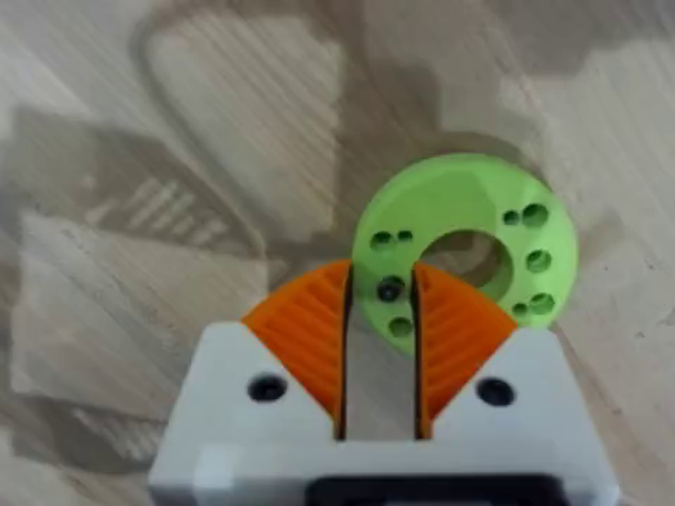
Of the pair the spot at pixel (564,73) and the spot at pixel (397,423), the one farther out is the spot at pixel (397,423).
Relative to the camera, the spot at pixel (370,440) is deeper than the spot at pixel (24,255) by 39 mm.
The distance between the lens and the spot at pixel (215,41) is 181 mm.
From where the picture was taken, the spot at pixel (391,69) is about 182 mm away.
